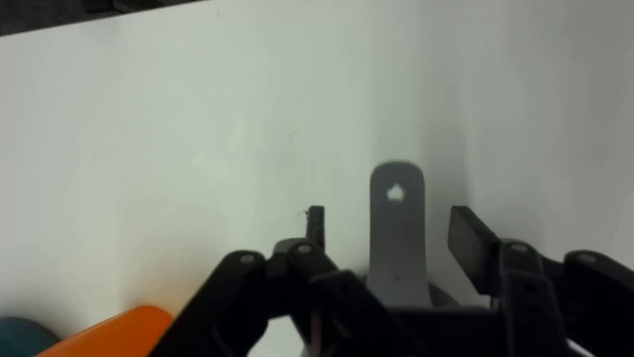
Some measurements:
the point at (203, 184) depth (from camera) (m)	0.249
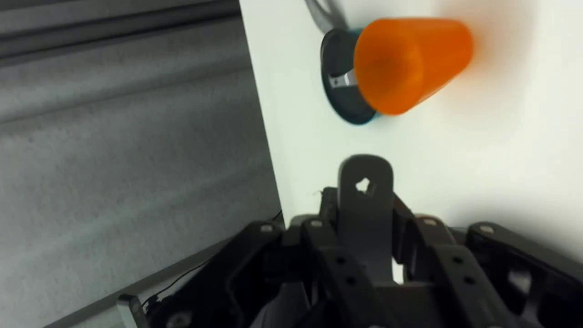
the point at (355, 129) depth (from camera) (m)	0.479
